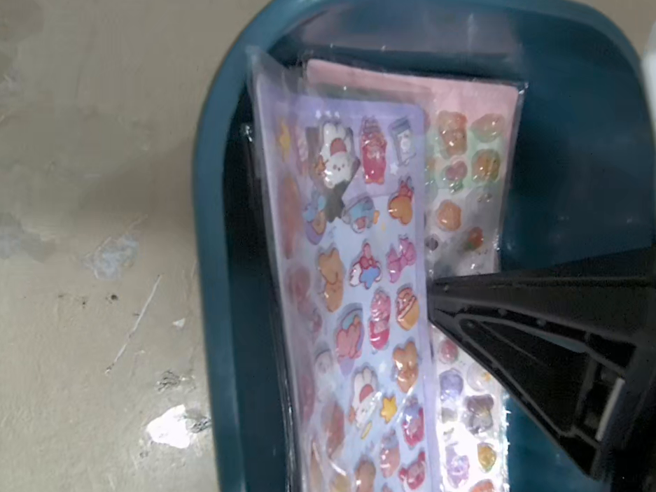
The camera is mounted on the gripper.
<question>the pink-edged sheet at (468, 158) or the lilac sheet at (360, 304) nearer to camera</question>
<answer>Pretty sure it's the lilac sheet.</answer>
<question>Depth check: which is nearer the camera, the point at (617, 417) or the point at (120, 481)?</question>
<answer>Looks like the point at (617, 417).</answer>
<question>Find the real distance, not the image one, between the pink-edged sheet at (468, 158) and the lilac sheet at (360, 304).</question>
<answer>~0.074 m</answer>
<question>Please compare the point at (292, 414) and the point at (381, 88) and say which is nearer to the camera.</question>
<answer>Closer: the point at (292, 414)</answer>
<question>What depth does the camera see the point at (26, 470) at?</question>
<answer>Looks like 0.192 m.</answer>
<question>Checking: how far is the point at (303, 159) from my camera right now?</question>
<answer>About 0.140 m from the camera.</answer>
